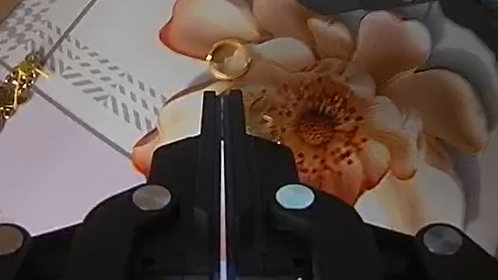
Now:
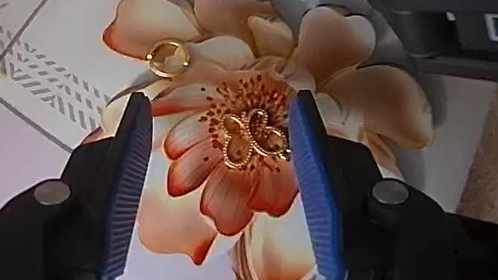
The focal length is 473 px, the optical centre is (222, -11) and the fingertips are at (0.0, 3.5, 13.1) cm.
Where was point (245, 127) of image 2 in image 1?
[306, 129]
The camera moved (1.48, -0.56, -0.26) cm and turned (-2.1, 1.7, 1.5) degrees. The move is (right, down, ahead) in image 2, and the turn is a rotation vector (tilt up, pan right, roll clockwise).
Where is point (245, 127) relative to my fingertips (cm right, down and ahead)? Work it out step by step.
Match in image 1: (306, 129)
Lens distortion: too large to triangulate
Depth by eye: about 13.6 cm
Right of the camera = (x - centre x) * depth / focal length = (245 - 222) * 13.6 / 473 = 0.7 cm
Down from the camera = (y - centre y) * depth / focal length = (127 - (-11)) * 13.6 / 473 = 4.0 cm
Offset = (right, down, depth) - fingertips = (0.7, 4.0, 13.6) - (0.0, 3.5, 13.1) = (0.7, 0.5, 0.5) cm
Would the fingertips close on that exact spot? yes
